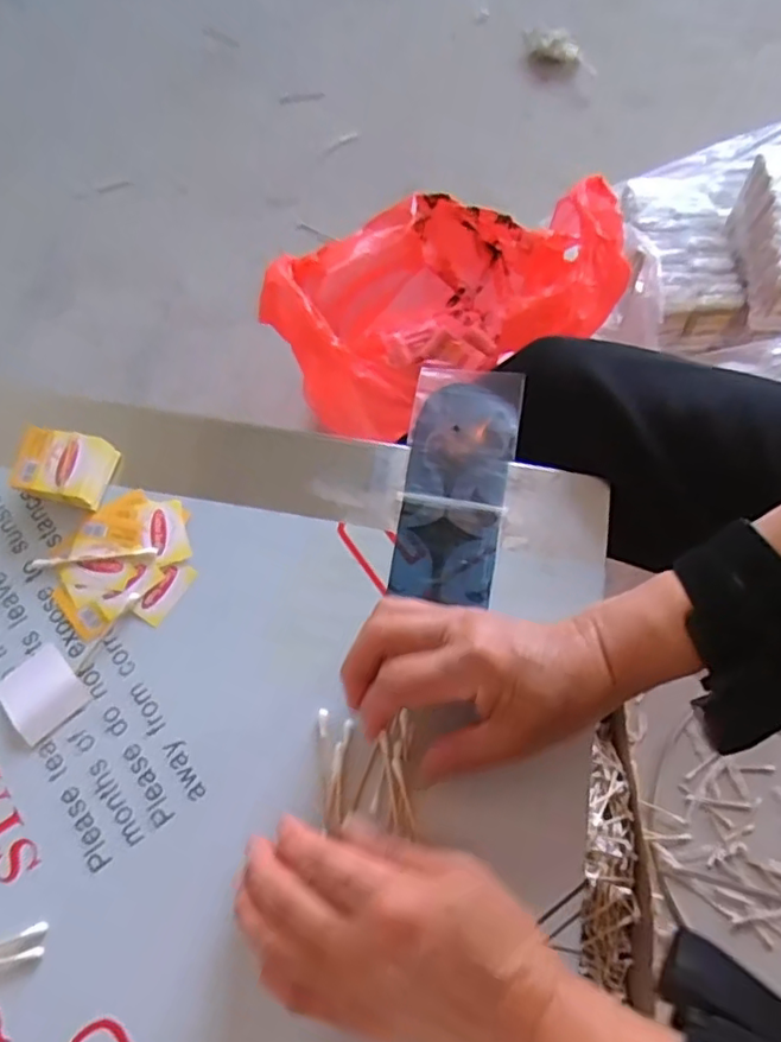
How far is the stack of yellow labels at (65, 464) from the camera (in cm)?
42.5
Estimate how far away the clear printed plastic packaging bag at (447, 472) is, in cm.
43.0
